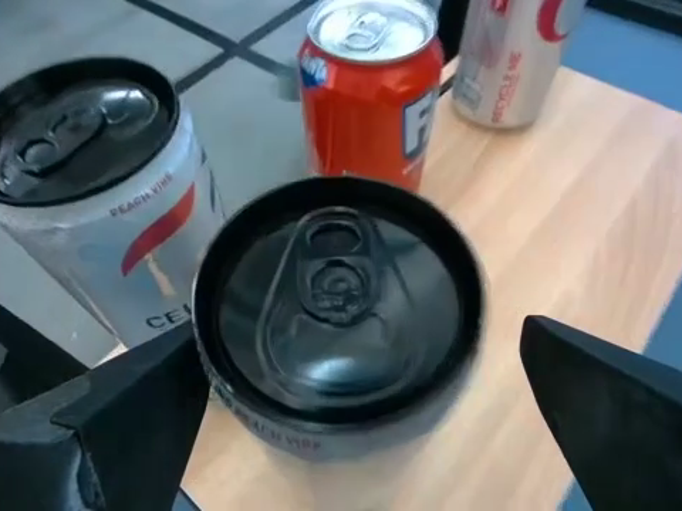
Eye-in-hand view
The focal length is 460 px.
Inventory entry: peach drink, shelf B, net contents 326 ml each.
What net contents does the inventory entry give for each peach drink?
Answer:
326 ml
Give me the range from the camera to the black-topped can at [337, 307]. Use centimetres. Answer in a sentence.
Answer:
The picture puts the black-topped can at [337, 307] at a depth of 8.3 centimeters.
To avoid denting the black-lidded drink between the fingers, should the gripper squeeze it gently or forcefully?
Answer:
gently
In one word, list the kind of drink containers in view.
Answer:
cans
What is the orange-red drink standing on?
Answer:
a light wooden surface
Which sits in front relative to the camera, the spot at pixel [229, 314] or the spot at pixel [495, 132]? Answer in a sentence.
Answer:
Looking at the spot at pixel [229, 314] and the spot at pixel [495, 132], what sits nearer the lens is the spot at pixel [229, 314].
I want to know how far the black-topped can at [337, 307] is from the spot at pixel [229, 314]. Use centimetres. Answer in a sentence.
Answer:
The direct distance between the black-topped can at [337, 307] and the spot at pixel [229, 314] works out to 2.1 centimeters.
